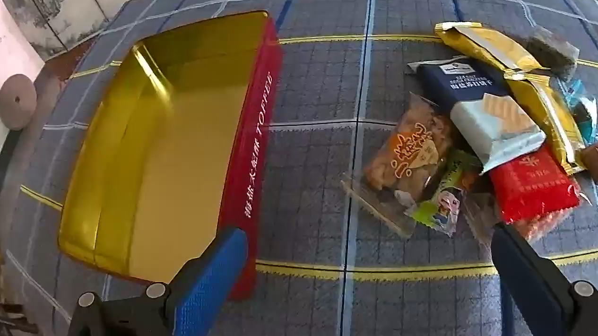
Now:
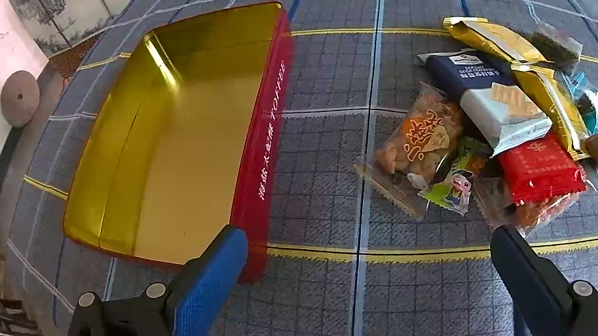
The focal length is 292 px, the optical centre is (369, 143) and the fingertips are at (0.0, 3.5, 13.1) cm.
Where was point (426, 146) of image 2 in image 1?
[414, 162]
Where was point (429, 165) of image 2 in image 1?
[417, 182]
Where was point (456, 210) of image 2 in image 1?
[443, 229]
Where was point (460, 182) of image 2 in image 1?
[448, 200]
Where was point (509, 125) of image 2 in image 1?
[501, 140]
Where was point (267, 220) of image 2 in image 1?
[255, 237]
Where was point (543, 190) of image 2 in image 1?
[534, 206]
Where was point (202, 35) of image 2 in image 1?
[189, 45]
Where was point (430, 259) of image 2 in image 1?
[417, 277]
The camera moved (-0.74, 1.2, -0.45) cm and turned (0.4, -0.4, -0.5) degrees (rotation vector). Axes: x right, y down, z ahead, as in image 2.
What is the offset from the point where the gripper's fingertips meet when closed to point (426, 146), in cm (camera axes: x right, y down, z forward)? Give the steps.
In image 1: (414, 162)
Lens distortion: small
Without the rotation = (414, 162) rotated by (-0.4, 0.4, 0.5) degrees = (416, 164)
Shift in y = 164 - 146 = 18 px
Pixels from centre = 164 - 143 = 21 px
Depth = (focal length × move down - pixels from centre × move ahead) / shift = (292 × 1.2 - 21 × (-0.45)) / 18 = (350.4 - (-9.45)) / 18 = 359.85 / 18 = 20.0 cm
Right of the camera = (x - centre x) × depth / focal length = (426 - 369) × 20.0 / 292 = 3.9 cm
Down from the camera = (y - centre y) × depth / focal length = (146 - 143) × 20.0 / 292 = 0.2 cm
From the fingertips = (right, down, depth) - fingertips = (3.9, 0.2, 20.0) - (0.0, 3.5, 13.1) = (3.9, -3.3, 6.9) cm
Between the fingers? no
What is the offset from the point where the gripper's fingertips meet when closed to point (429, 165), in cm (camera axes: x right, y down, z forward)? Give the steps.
In image 1: (417, 182)
Lens distortion: small
Without the rotation = (417, 182) rotated by (-0.4, 0.4, 0.5) degrees = (419, 185)
Shift in y = 185 - 165 = 20 px
Pixels from centre = 185 - 143 = 42 px
Depth = (focal length × move down - pixels from centre × move ahead) / shift = (292 × 1.2 - 42 × (-0.45)) / 20 = (350.4 - (-18.9)) / 20 = 369.3 / 20 = 18.5 cm
Right of the camera = (x - centre x) × depth / focal length = (429 - 369) × 18.5 / 292 = 3.8 cm
Down from the camera = (y - centre y) × depth / focal length = (165 - 143) × 18.5 / 292 = 1.4 cm
From the fingertips = (right, down, depth) - fingertips = (3.8, 1.4, 18.5) - (0.0, 3.5, 13.1) = (3.8, -2.1, 5.4) cm
Between the fingers? no
